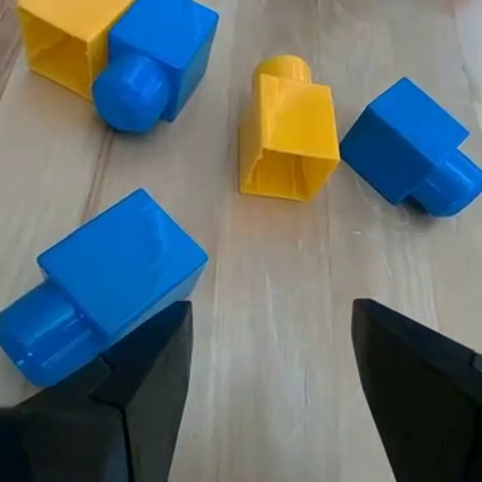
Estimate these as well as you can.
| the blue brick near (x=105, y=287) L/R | left |
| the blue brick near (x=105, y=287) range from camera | 12.0cm |
